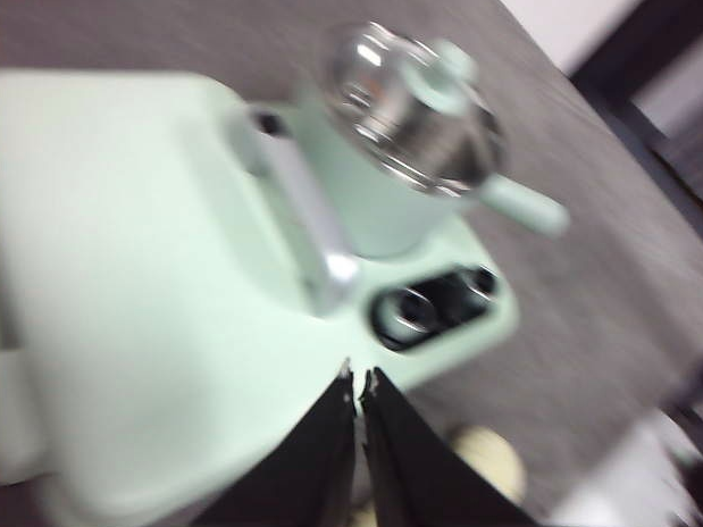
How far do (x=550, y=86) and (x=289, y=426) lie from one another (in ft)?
2.754

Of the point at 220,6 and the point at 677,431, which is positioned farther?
the point at 220,6

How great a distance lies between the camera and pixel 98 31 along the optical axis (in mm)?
469

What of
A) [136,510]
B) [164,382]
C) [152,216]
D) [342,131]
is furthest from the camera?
[342,131]

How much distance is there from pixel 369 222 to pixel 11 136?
0.689 feet

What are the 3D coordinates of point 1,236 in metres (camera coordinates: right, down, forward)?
(-0.165, -0.013, 0.248)

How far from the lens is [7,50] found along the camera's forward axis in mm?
412

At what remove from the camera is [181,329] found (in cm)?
25.6

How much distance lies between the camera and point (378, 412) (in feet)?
0.318

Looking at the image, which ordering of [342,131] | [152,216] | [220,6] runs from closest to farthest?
[152,216]
[342,131]
[220,6]

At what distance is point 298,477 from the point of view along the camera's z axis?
3.07 inches

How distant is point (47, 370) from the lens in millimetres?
225

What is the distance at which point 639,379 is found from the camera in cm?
55.4

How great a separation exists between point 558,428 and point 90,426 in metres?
0.387

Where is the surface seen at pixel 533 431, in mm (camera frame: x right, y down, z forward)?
(156, 144, 444)

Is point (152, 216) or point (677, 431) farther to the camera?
point (677, 431)

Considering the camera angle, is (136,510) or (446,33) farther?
(446,33)

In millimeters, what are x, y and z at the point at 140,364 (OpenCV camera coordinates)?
(-97, 46, 240)

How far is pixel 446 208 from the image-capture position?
0.356 m

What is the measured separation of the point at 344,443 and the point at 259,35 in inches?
22.37

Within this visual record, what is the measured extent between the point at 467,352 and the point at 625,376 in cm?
26.4

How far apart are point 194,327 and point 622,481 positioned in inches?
16.15

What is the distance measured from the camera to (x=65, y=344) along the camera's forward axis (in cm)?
23.1
